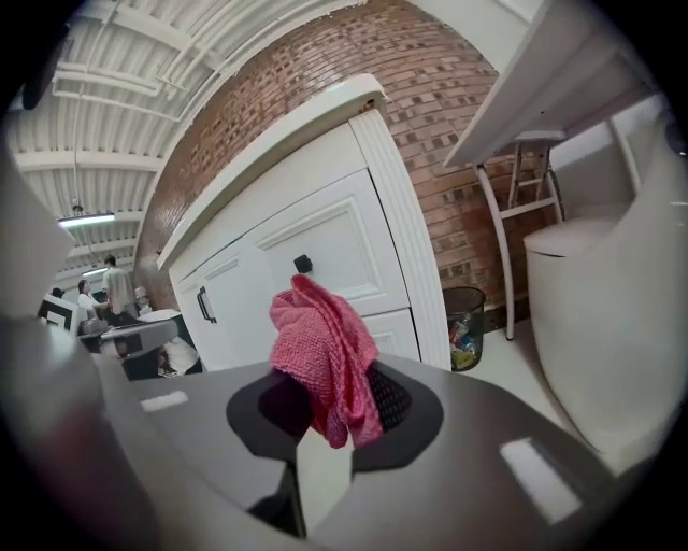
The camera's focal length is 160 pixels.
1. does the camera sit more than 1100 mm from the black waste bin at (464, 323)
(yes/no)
No
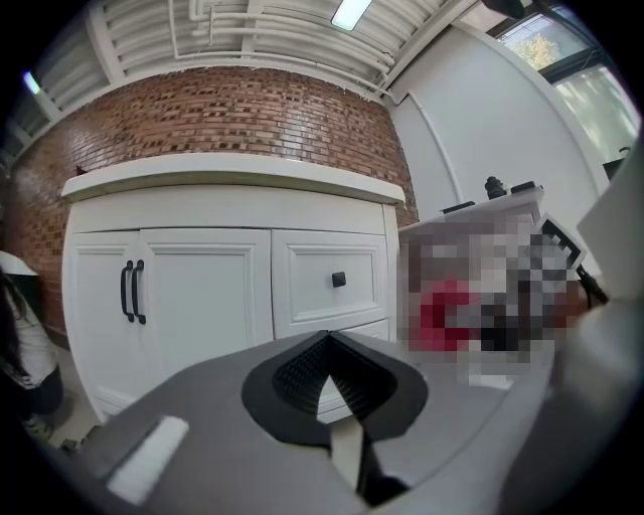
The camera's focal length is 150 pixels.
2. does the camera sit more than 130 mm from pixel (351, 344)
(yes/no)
No
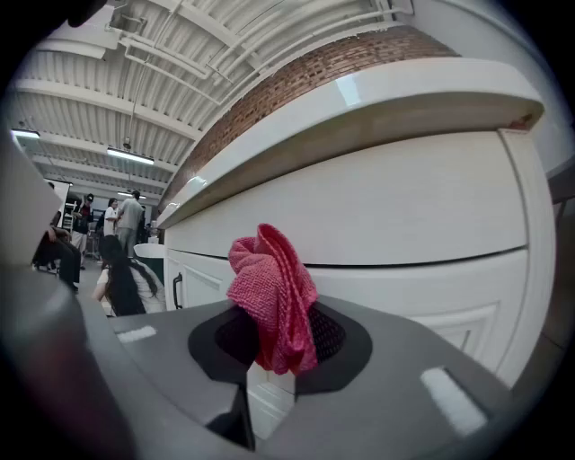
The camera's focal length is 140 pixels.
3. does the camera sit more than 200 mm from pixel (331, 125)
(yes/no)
No
